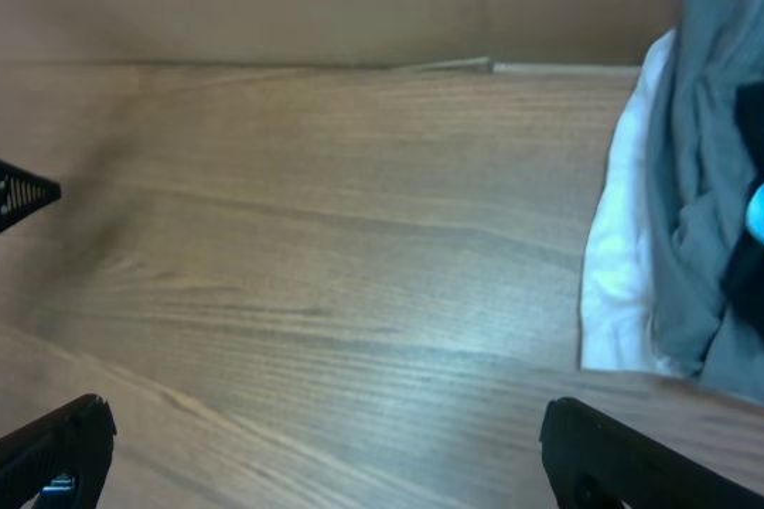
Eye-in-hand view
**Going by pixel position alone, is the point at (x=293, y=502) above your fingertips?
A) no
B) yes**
A) no

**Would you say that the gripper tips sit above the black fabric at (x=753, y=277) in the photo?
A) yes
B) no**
B) no

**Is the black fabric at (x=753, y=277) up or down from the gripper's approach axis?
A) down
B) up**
A) down

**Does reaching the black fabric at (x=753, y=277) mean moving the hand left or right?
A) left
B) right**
B) right

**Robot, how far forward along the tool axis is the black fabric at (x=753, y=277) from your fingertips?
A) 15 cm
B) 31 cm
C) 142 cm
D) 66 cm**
A) 15 cm

